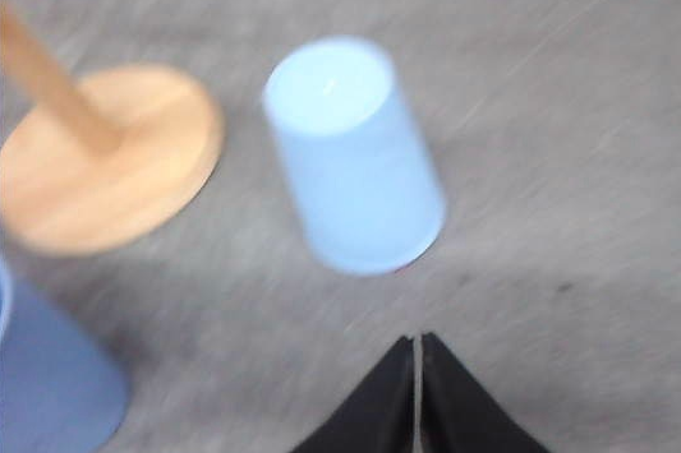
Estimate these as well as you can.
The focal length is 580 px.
Longest visible extent of the cup at (360,174)? No need to be exact. Tell me briefly. Approximately 5 inches.
Quick check: width of the cup at (360,174)? No need to be exact. Tell me briefly. 3 inches or so.
